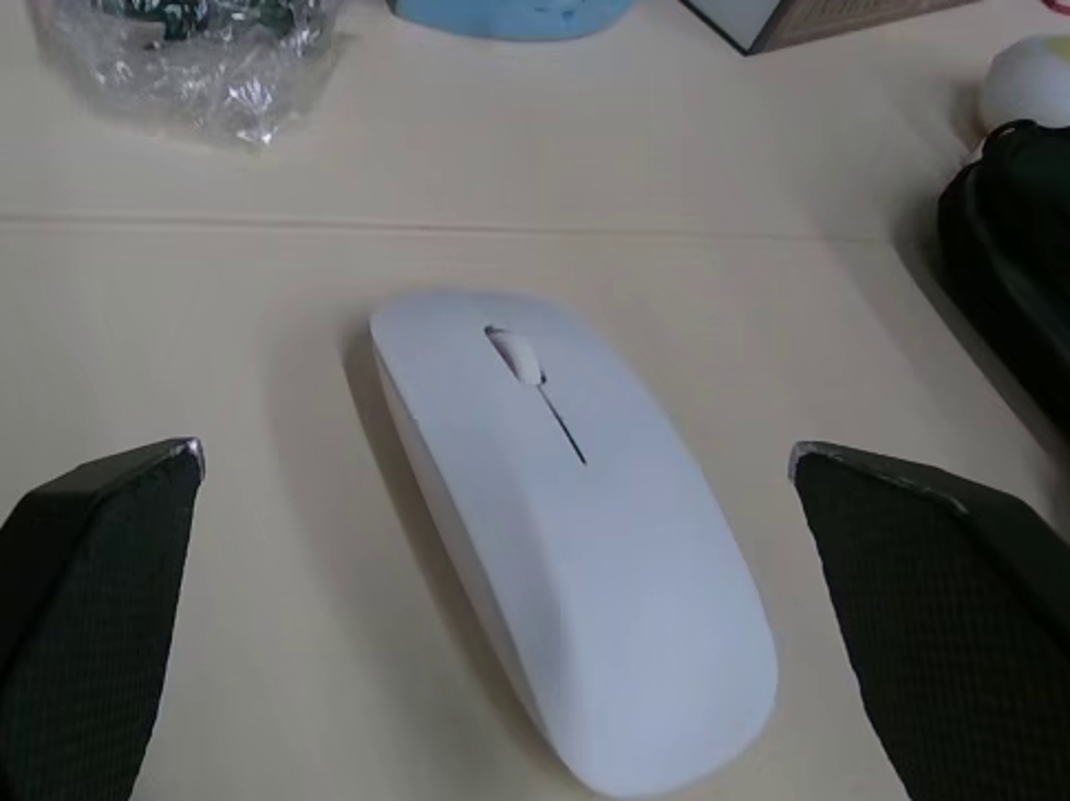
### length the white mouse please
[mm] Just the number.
115

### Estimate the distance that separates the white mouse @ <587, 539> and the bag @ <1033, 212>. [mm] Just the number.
218

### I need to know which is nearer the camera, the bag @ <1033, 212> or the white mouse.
white mouse

